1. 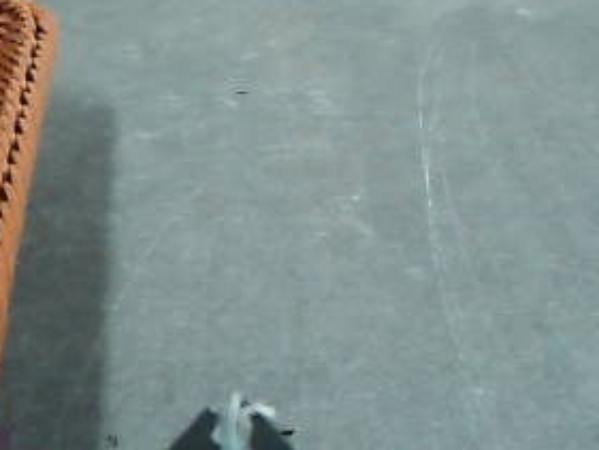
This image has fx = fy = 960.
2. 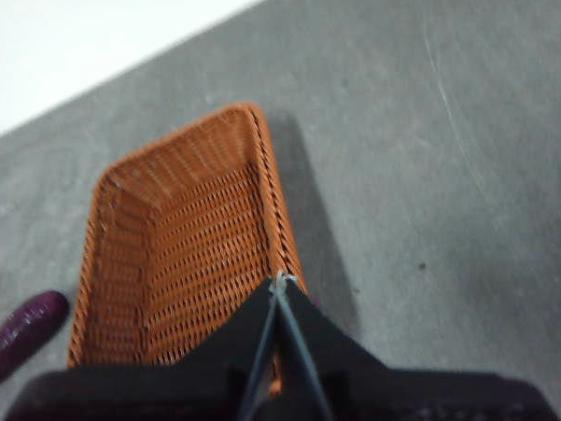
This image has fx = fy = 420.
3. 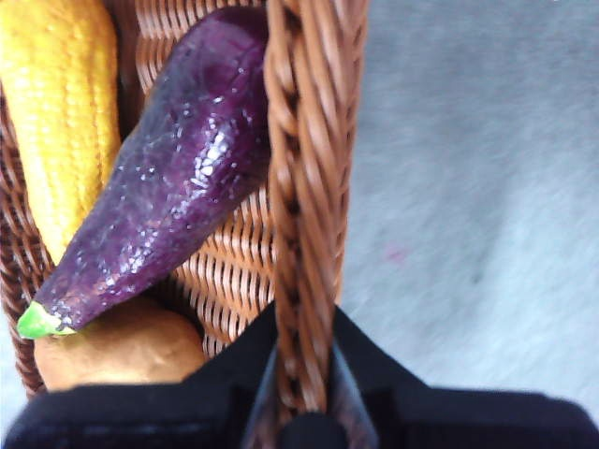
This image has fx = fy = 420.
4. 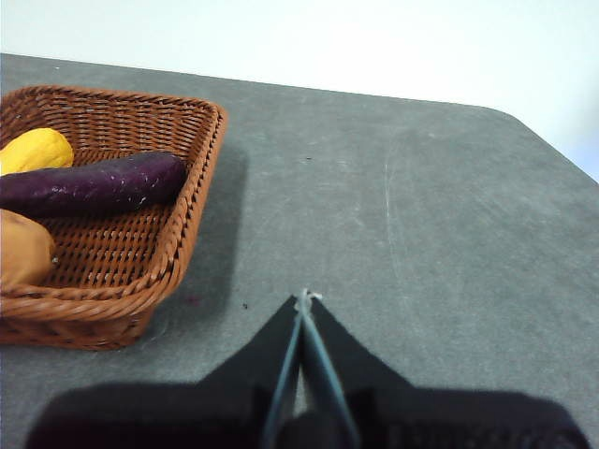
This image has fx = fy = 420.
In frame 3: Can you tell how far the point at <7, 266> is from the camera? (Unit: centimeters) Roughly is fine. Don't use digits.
Twenty-two centimetres.

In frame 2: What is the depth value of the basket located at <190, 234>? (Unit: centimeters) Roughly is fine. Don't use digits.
Forty-two centimetres.

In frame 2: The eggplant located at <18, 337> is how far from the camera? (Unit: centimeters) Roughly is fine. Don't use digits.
Forty-two centimetres.

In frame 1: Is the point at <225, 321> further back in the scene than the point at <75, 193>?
No.

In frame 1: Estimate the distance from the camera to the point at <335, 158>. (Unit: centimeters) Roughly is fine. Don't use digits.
Forty-five centimetres.

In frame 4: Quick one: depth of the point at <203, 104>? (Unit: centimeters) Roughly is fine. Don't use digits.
Forty-two centimetres.

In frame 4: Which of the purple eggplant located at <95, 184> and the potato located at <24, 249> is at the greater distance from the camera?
The purple eggplant.

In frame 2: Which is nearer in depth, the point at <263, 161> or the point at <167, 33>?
The point at <263, 161>.

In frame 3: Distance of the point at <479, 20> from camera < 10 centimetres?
No.

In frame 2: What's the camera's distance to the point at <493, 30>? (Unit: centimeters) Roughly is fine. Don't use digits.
Forty-two centimetres.

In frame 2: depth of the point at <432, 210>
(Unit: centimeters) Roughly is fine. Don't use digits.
Thirty-five centimetres.

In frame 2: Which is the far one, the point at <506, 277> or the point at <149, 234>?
The point at <149, 234>.

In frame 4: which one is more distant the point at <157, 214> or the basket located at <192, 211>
The point at <157, 214>.

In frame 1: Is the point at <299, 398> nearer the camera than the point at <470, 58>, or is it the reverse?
The point at <299, 398>.

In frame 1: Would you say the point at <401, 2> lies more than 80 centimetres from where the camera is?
No.

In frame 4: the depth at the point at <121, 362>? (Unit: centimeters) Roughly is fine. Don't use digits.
Twenty-four centimetres.

